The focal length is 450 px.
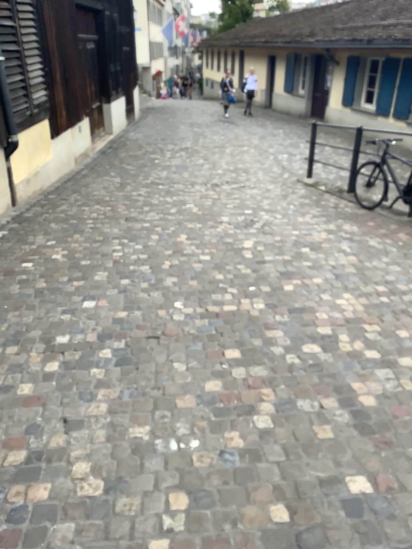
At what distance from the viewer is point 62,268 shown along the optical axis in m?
4.01

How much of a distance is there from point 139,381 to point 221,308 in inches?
39.7

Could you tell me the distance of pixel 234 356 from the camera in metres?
2.69

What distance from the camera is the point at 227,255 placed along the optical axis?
4316 millimetres

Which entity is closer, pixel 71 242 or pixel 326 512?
pixel 326 512

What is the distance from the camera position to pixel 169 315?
3.19 meters

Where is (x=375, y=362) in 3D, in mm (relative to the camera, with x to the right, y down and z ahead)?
(982, 541, 2605)

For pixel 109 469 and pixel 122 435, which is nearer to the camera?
pixel 109 469

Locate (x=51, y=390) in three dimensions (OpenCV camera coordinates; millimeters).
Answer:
(-808, 641, 2379)

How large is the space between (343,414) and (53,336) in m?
1.81

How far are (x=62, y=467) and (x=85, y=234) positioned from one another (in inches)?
129

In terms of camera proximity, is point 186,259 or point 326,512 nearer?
point 326,512

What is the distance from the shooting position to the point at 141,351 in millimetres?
2742

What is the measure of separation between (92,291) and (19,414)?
4.75ft

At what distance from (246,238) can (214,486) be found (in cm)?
322

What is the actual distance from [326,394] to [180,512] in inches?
39.5

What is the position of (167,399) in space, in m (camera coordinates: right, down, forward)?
(-0.19, 0.67, 2.31)

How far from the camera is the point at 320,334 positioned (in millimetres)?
2924

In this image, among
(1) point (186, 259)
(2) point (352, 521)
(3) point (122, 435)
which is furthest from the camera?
(1) point (186, 259)

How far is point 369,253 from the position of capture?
4.40 meters

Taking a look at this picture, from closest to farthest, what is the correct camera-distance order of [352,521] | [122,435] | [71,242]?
1. [352,521]
2. [122,435]
3. [71,242]

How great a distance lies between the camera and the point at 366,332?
2.94 metres

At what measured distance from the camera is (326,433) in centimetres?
206
